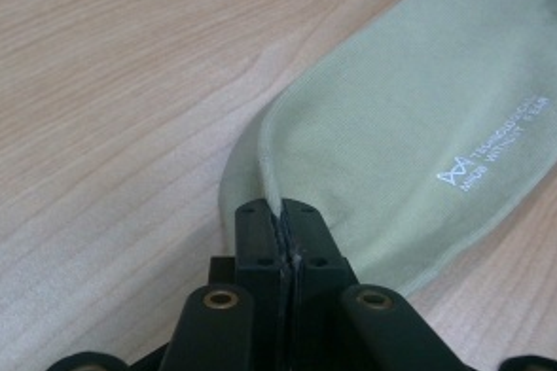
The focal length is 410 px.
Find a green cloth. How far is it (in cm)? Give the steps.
Pixel: (417, 131)
Endpoints: (359, 32), (505, 214)
Span in pixels = sqrt((505 - 359)^2 + (214 - 32)^2) = 233 px
Actual span: about 7.3 cm
Distance = focal length * actual span / span in pixels = 410 * 7.3 / 233 = 12.8 cm
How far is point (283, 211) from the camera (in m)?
0.094
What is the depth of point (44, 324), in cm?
10.6
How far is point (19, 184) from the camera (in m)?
0.119
